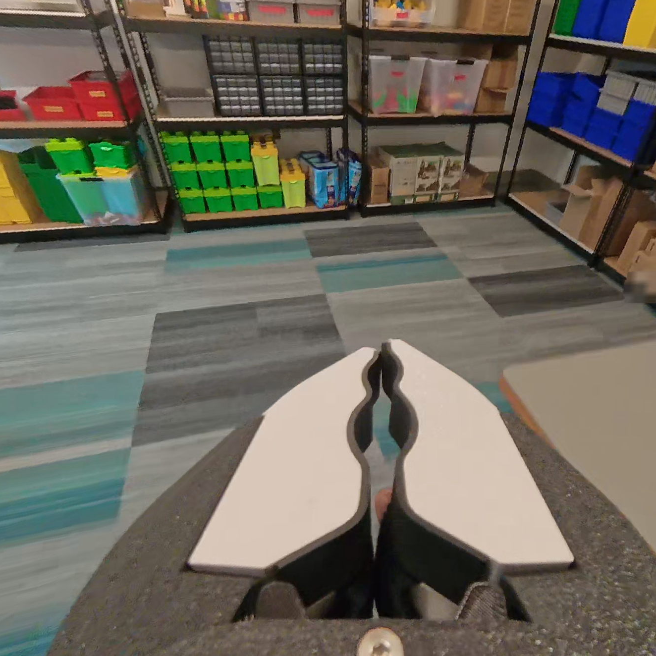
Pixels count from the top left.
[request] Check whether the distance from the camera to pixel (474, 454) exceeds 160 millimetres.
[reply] no
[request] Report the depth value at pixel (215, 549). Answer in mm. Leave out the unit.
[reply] 65
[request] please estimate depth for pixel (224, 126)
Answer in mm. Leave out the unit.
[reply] 2871
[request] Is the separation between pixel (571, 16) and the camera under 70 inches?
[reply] no
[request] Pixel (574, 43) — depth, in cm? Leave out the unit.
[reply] 265.3
